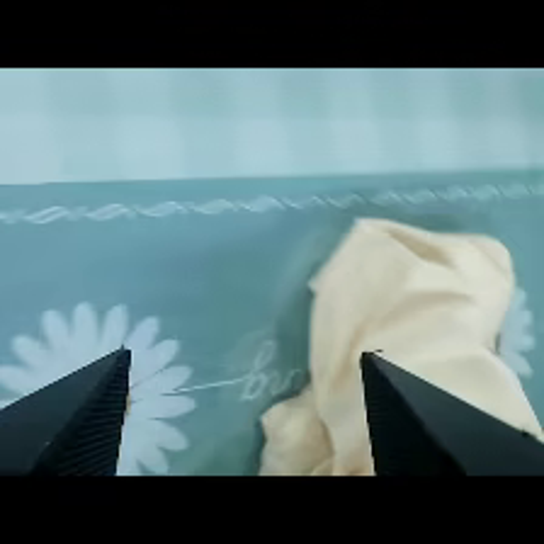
Measured from the camera, is the surface at <392, 132> farther than the surface at <66, 246>? (Y/N) Y
What depth does the camera see the surface at <333, 348> at? 393 mm
What's the depth to the surface at <508, 166>? 492 mm
Estimate the real-world distance between the surface at <392, 132> and the surface at <508, 166>. 122 mm
